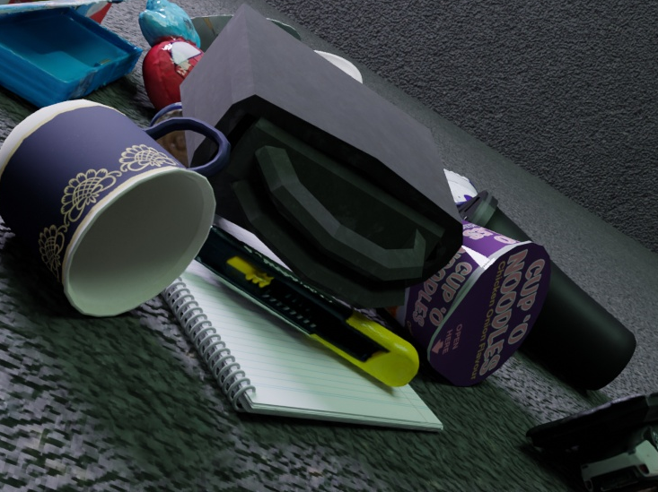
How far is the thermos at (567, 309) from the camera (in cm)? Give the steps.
Edge pixels: (460, 206), (625, 368)
Physical span across the line of sight: about 23.0 cm
Span in pixels = sqrt((625 - 460)^2 + (368 - 206)^2) = 231 px
Focal length: about 820 px
Depth = focal length * physical span / span in pixels = 820 * 23.0 / 231 = 81.6 cm
